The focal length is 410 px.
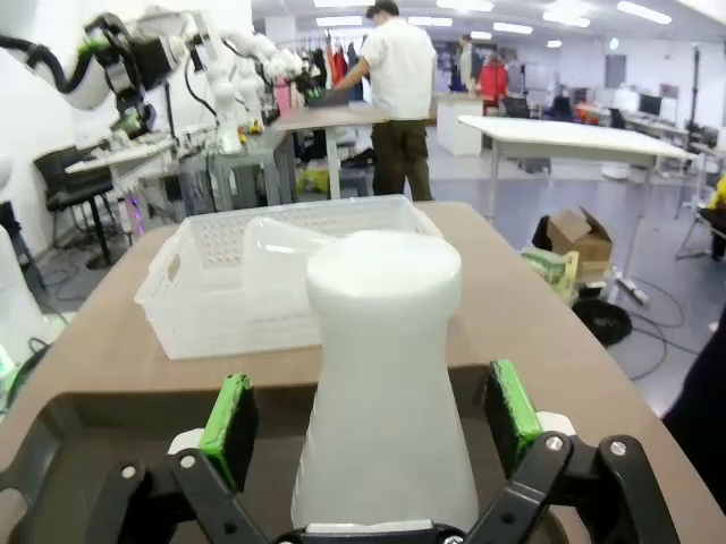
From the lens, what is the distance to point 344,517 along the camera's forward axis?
157 mm

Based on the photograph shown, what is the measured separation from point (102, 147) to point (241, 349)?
7.338 ft

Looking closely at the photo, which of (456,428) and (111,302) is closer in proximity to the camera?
(456,428)

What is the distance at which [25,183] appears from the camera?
7.947 feet

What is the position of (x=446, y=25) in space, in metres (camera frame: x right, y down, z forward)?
(1.221, -3.812, 5.195)

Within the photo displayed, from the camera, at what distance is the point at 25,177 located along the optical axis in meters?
2.414

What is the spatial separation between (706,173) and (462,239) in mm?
4898

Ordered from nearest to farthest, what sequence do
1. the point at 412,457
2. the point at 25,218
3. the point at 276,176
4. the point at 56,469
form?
the point at 412,457 → the point at 56,469 → the point at 276,176 → the point at 25,218

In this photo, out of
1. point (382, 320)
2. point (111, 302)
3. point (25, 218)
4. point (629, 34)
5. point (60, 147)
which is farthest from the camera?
point (629, 34)

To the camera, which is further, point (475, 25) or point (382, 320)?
point (475, 25)

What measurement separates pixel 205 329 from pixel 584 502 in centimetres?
32.2

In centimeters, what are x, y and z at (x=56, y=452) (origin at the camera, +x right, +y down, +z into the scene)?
(-25.0, 13.9, 24.5)

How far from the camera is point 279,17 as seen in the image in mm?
5509

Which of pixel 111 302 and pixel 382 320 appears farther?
pixel 111 302

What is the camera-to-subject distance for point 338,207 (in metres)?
0.504

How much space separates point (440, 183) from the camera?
13.187 feet

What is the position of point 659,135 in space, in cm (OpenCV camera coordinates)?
(417.7, -207.4, 447.3)

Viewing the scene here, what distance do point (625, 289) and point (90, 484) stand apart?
2.458 metres

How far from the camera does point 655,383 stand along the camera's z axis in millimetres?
1371

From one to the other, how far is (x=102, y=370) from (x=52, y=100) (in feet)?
12.197

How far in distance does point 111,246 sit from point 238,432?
332.1 cm

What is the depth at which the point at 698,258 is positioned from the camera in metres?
2.320

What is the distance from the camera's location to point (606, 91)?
5.142 meters
